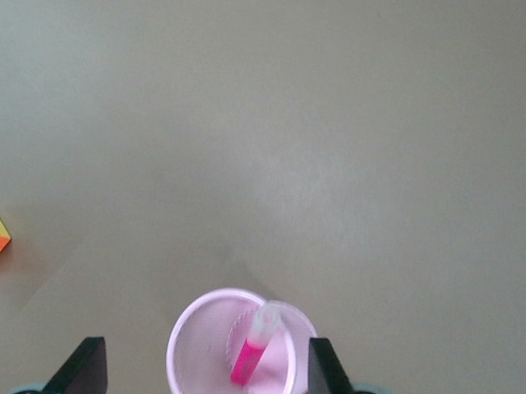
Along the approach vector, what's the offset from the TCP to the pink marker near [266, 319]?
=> around 8.4cm
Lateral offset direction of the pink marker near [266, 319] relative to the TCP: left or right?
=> right
